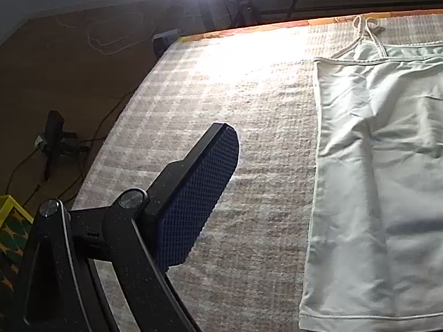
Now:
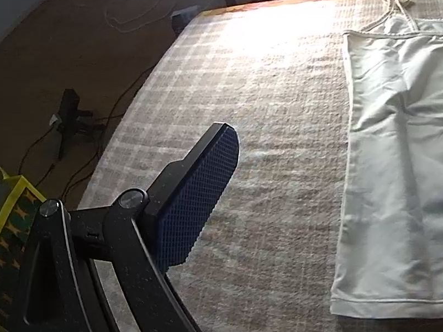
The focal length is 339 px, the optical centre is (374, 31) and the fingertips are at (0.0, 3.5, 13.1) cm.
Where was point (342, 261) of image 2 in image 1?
[309, 279]
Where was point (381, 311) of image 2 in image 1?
[347, 327]
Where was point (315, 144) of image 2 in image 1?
[285, 169]
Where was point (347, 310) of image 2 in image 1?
[315, 326]
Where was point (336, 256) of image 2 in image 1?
[304, 275]
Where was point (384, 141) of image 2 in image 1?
[350, 166]
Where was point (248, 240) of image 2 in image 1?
[223, 260]
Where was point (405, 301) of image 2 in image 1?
[369, 318]
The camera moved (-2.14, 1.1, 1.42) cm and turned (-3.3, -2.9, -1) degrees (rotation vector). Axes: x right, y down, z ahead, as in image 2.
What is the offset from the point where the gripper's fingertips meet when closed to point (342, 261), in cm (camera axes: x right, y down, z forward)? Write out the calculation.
Same point in image 1: (309, 279)
Lens distortion: too large to triangulate
Depth by eye ≈ 23.5 cm
Right of the camera ≈ -2.7 cm
Down from the camera ≈ 19.1 cm
From the fingertips = (right, down, depth) - fingertips = (-2.7, 19.1, 23.5) - (0.0, 3.5, 13.1) = (-2.7, 15.6, 10.4) cm
Would the fingertips close on that exact spot? no
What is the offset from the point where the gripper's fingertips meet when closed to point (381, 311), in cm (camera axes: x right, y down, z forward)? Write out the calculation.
Same point in image 1: (347, 327)
Lens distortion: too large to triangulate
Depth by eye ≈ 19.2 cm
Right of the camera ≈ 0.5 cm
Down from the camera ≈ 21.3 cm
From the fingertips = (right, down, depth) - fingertips = (0.5, 21.3, 19.2) - (0.0, 3.5, 13.1) = (0.5, 17.8, 6.1) cm
Would the fingertips close on that exact spot? no
